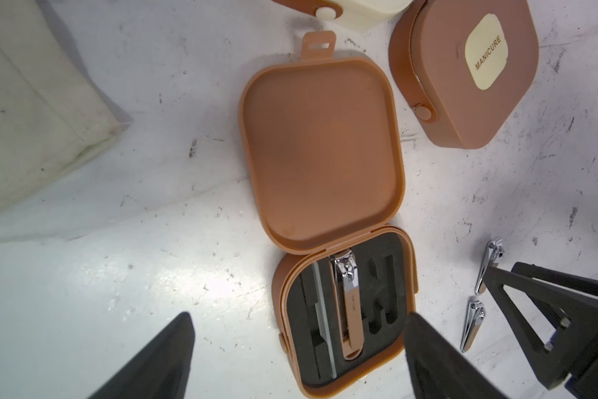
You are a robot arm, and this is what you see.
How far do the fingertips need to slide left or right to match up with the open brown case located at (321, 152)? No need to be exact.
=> right: 12 mm
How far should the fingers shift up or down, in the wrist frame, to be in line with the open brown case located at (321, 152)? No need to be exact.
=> up: 34 mm
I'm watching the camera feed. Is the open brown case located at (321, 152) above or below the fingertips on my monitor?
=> above
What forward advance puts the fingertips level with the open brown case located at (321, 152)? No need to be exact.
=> 92 mm
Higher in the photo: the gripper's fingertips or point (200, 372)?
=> the gripper's fingertips
